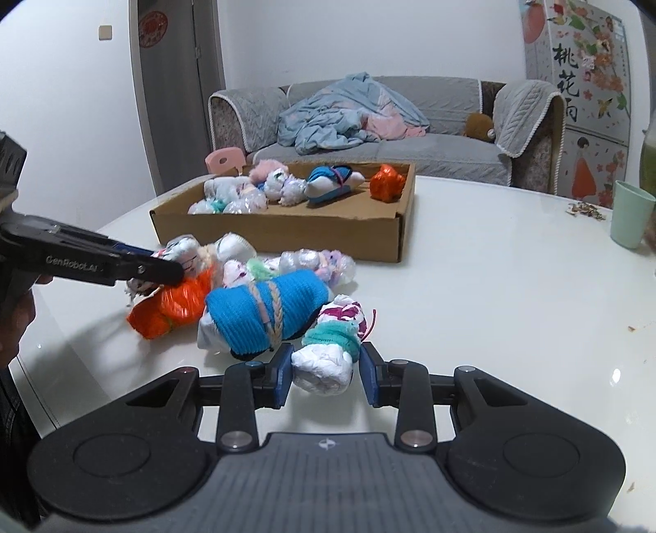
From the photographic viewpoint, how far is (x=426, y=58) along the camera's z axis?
4.468ft

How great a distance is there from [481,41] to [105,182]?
216.5 cm

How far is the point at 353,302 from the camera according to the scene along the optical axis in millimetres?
161

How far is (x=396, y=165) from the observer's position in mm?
439

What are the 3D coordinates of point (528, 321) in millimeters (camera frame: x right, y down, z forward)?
(158, 33, 198)

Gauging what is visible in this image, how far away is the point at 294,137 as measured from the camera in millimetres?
1360

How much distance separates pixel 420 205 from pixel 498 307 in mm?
231

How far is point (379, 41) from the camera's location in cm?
139.0

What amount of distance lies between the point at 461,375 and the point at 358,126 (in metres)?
1.395

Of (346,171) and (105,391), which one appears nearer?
(105,391)

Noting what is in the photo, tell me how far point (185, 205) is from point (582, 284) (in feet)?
1.691

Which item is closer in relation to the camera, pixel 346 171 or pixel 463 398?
pixel 463 398

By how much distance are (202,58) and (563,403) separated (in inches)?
97.00

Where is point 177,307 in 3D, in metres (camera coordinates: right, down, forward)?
(-0.109, 0.020, 0.205)

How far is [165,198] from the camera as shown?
605 millimetres

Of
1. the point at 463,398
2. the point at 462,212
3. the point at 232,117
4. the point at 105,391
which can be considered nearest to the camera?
the point at 463,398

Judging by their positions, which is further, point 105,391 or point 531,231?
point 531,231

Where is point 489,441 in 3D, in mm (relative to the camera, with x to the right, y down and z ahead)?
(34, 34, 51)

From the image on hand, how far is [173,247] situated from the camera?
208 millimetres

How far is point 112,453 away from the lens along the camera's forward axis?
0.140ft

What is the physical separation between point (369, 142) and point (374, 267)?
47.55 inches

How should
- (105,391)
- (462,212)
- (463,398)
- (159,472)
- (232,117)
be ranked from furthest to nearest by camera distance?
1. (232,117)
2. (462,212)
3. (105,391)
4. (463,398)
5. (159,472)

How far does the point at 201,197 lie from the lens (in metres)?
0.444
